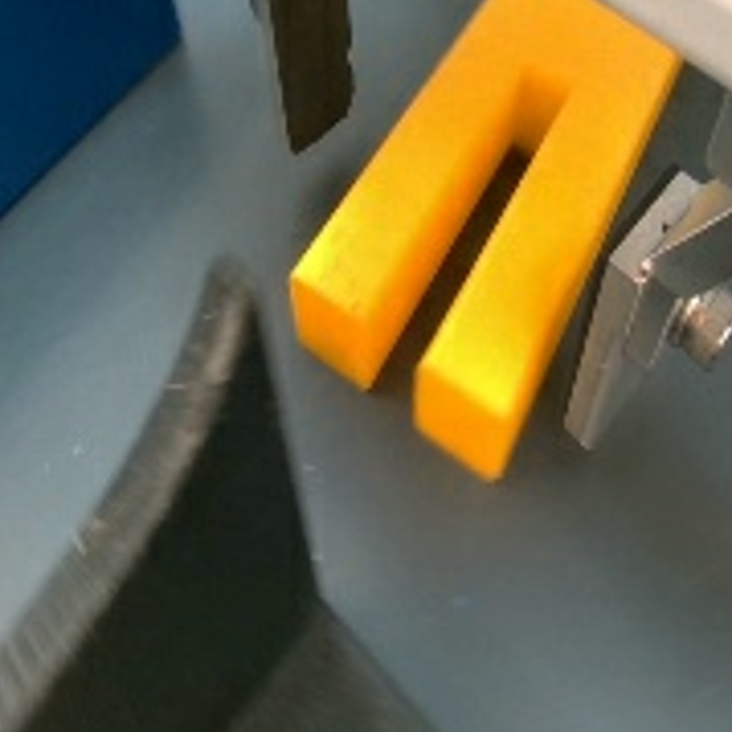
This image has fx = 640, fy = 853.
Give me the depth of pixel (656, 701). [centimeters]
11.6 centimeters
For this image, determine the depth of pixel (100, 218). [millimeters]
174 millimeters
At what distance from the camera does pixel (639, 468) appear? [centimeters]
13.7 centimeters
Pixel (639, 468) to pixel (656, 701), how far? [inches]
1.5 inches
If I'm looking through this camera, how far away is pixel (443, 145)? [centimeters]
15.2 centimeters
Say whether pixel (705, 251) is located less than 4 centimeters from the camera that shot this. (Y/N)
N
